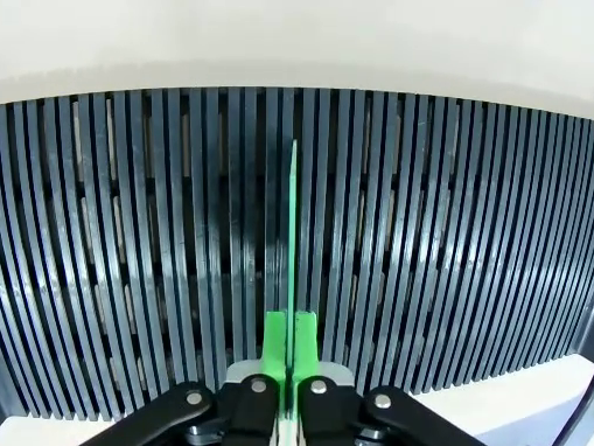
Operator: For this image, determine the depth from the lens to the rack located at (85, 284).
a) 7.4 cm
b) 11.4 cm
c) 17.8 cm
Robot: c)
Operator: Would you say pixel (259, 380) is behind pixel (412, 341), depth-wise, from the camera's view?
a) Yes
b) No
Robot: b)
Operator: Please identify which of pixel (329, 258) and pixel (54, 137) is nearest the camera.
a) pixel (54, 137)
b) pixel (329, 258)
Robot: a)
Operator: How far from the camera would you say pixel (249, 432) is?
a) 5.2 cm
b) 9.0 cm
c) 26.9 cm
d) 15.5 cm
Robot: b)
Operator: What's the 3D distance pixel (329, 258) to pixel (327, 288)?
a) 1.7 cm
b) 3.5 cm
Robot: a)
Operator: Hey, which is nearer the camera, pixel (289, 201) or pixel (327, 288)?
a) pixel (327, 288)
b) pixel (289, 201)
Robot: b)
